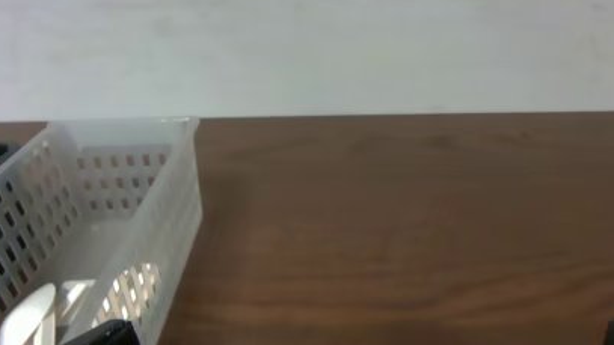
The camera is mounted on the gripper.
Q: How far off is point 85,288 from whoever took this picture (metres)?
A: 0.372 meters
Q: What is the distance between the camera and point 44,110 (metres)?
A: 0.658 meters
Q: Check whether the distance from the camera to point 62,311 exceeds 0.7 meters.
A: no
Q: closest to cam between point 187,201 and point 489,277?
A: point 489,277
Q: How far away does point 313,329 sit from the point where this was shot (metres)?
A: 0.319 meters
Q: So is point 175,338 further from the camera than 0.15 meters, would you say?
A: yes
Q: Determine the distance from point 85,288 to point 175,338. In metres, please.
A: 0.093 meters
